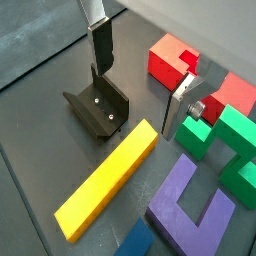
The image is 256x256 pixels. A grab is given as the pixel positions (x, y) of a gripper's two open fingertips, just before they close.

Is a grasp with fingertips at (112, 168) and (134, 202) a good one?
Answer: No

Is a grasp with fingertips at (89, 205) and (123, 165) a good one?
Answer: No

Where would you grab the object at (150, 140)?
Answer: [[99, 162], [127, 195]]

